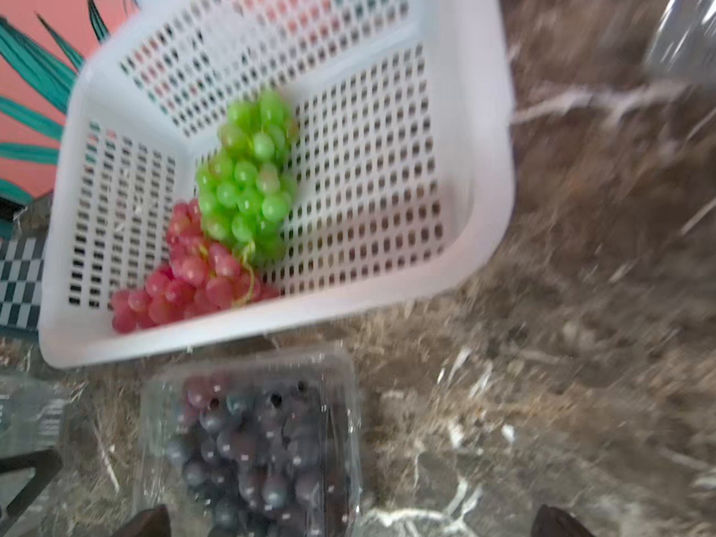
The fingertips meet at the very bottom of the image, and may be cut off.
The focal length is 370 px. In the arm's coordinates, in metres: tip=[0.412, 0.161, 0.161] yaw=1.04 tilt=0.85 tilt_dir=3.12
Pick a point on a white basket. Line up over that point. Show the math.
White basket: at (383, 53)
Spot straight below the gripper: (469, 465)
Error right in the picture ≈ -0.042 m
Error up in the picture ≈ 0.289 m
Picture right, in the arm's axes = (cos(yaw), sin(yaw)) = (cos(1.04), sin(1.04)) = (0.506, 0.862)
Picture up, in the arm's axes = (-sin(yaw), cos(yaw)) = (-0.862, 0.506)
Move = error right · picture right + error up · picture up = -0.042 · (0.506, 0.862) + 0.289 · (-0.862, 0.506) = (-0.270, 0.110) m
New position = tip + move = (0.412, 0.161) + (-0.270, 0.110) = (0.142, 0.271) m
Distance to move = √((-0.270)² + 0.110²) = 0.292 m
Lined up before moving (within 0.02 m)? 0.292 ≥ 0.02, so no
